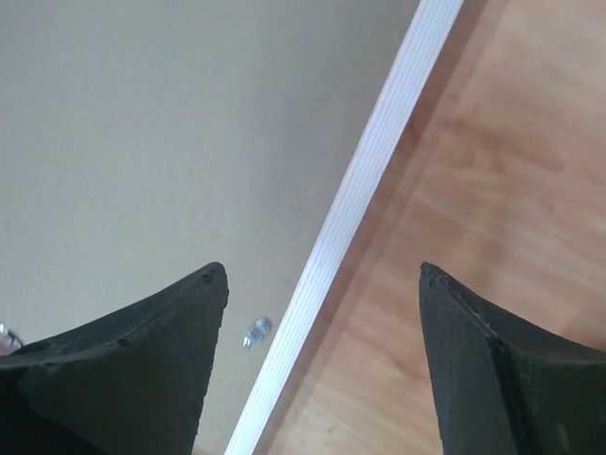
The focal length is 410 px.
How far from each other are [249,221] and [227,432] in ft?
0.478

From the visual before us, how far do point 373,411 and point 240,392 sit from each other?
8.3 cm

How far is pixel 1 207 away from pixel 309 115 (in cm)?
21.5

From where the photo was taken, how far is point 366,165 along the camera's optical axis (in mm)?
192

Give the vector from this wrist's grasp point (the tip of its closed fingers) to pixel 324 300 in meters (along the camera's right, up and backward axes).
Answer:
(0.006, -0.022, -0.072)

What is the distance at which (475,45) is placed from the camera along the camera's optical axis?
0.167 meters

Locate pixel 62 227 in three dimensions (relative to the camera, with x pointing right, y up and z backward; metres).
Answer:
(-0.148, 0.000, -0.263)

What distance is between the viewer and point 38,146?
0.251 metres

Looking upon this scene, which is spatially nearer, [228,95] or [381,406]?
[228,95]

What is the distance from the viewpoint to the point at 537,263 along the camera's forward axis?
0.598ft

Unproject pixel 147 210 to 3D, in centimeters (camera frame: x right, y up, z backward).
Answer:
(-8.9, 1.0, -24.0)

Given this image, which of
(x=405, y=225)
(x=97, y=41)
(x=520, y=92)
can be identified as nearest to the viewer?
(x=520, y=92)

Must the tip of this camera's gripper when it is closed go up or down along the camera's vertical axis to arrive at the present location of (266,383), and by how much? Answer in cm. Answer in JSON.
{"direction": "down", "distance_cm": 7.7}

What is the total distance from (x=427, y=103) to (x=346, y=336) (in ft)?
0.422

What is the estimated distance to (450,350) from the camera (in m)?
0.102

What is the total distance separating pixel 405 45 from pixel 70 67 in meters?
0.180

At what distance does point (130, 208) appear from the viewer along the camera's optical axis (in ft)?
0.798

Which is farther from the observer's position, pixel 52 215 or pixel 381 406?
pixel 52 215

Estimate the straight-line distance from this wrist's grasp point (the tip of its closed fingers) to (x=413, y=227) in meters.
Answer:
0.069

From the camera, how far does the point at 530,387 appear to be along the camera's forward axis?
5.9 centimetres

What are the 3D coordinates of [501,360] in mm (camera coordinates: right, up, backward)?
(35, -23, -69)

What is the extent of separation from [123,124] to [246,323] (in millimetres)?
130

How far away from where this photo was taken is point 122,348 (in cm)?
8.3

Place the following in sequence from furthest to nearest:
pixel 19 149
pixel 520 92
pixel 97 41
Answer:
pixel 19 149 > pixel 97 41 > pixel 520 92

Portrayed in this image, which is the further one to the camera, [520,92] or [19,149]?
[19,149]

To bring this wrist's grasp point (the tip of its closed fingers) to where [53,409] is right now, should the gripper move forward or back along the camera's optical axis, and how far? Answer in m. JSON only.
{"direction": "back", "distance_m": 0.086}

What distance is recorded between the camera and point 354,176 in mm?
195
